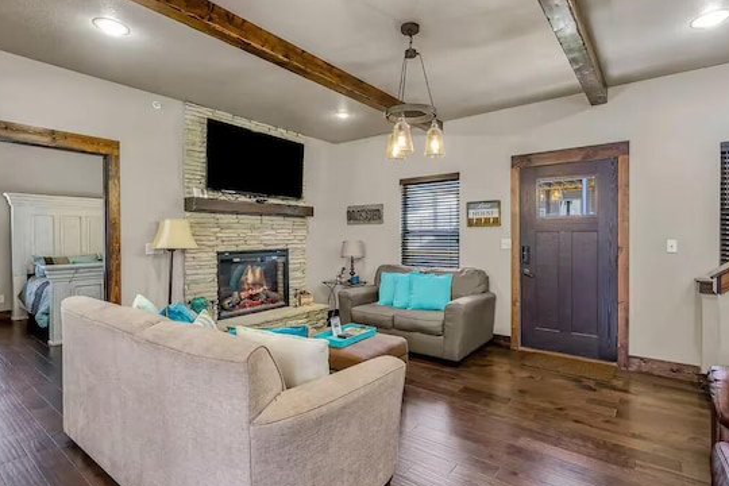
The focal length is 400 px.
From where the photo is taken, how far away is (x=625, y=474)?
203cm

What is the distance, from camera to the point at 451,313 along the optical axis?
3742 mm

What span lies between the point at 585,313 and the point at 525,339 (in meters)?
0.68

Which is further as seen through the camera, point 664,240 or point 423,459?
point 664,240

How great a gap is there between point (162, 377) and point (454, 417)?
1916mm

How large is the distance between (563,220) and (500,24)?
215cm

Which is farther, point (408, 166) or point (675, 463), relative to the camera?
point (408, 166)

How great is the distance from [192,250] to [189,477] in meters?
3.23

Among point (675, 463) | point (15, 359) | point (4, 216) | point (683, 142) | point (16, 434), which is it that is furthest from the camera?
point (4, 216)

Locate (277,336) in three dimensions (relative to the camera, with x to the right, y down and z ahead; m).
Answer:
(-0.39, 0.43, 1.83)

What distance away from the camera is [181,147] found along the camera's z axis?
4.28 meters

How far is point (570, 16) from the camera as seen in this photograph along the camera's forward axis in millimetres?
2227

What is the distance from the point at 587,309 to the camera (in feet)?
12.7

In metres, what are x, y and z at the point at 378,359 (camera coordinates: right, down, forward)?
(0.07, 0.56, 1.92)

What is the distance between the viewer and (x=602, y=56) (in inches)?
121

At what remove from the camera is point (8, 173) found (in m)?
6.03

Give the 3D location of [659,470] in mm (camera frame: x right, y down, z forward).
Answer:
(1574, 1211, 2052)

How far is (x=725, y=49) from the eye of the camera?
2.93 metres

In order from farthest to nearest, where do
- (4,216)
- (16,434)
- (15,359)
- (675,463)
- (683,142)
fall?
1. (4,216)
2. (15,359)
3. (683,142)
4. (16,434)
5. (675,463)

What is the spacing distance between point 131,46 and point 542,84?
11.4 ft

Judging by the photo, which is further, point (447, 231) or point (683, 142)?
point (447, 231)

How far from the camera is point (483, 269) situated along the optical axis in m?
4.56

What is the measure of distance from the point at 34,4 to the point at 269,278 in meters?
3.47
